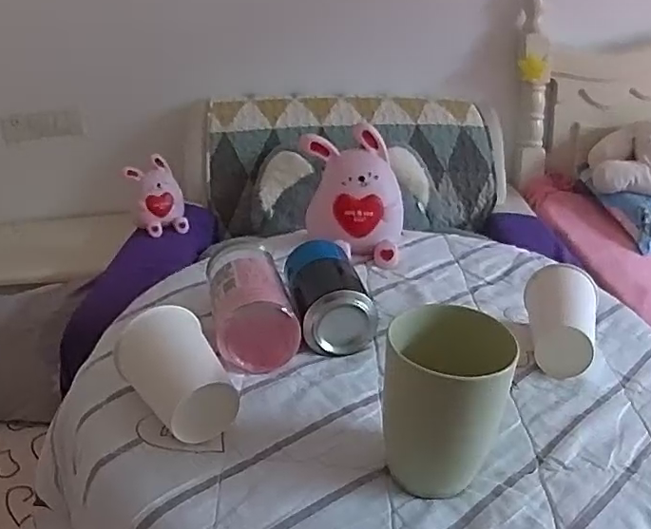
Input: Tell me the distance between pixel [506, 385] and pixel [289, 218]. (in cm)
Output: Straight line: 93.8cm.
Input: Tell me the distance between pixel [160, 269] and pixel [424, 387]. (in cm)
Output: Straight line: 79.0cm.
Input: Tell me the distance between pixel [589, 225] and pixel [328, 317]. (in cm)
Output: Straight line: 100.6cm.
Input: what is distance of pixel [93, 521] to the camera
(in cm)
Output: 35.0cm from the camera.
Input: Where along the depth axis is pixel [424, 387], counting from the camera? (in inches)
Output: Estimated at 12.2in.
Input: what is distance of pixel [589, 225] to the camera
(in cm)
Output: Maybe 126.3cm.
